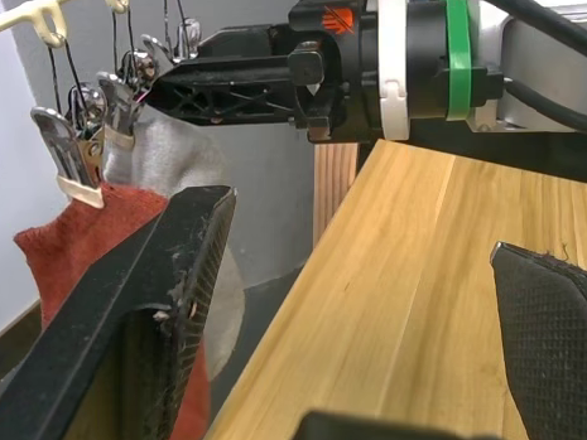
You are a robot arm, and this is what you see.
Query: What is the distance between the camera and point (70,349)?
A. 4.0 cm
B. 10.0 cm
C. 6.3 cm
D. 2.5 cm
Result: C. 6.3 cm
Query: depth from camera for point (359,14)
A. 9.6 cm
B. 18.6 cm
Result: B. 18.6 cm
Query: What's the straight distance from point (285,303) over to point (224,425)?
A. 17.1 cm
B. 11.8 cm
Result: B. 11.8 cm
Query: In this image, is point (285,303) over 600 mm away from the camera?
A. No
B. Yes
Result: A. No
